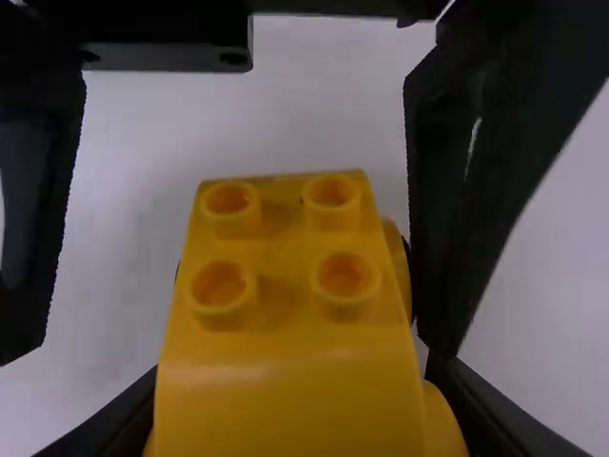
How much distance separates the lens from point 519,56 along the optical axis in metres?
0.058

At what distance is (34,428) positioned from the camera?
102 mm

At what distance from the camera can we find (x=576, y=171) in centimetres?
14.6

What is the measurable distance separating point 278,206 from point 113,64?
0.074 metres

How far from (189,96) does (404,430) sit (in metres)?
0.211

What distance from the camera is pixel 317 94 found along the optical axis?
0.664 ft

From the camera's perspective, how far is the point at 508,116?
6.2 cm

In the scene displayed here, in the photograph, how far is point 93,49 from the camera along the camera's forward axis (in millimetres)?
98

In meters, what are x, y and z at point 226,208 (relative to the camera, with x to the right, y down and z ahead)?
(-0.015, -0.005, 0.072)

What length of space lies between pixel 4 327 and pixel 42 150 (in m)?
0.042

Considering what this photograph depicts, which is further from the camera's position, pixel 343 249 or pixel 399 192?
pixel 399 192

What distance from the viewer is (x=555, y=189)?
14.1 centimetres

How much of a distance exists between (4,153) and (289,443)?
91mm

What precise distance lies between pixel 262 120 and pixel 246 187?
5.16 inches

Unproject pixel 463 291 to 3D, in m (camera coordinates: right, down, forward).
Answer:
(0.032, 0.012, 0.076)

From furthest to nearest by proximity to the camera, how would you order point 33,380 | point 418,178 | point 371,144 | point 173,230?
1. point 371,144
2. point 173,230
3. point 33,380
4. point 418,178

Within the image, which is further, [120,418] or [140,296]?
[140,296]

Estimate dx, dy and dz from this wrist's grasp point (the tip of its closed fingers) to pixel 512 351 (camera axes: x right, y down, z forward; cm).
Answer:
(5.7, -0.2, 0.9)

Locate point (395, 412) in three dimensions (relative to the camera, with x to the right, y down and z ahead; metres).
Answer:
(0.013, 0.025, 0.052)

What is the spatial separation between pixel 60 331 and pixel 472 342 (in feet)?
0.424

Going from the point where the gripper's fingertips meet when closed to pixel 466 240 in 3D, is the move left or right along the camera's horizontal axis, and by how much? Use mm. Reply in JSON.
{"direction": "right", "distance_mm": 30}

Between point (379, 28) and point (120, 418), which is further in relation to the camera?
point (379, 28)

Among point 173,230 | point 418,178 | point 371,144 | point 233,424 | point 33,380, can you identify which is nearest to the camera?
point 233,424

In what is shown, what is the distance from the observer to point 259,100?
0.205m

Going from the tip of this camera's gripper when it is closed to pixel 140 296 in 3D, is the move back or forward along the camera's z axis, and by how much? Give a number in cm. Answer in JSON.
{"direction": "forward", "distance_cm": 3.3}

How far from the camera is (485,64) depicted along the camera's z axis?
0.066 meters

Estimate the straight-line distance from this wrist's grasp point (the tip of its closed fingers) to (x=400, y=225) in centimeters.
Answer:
6.7
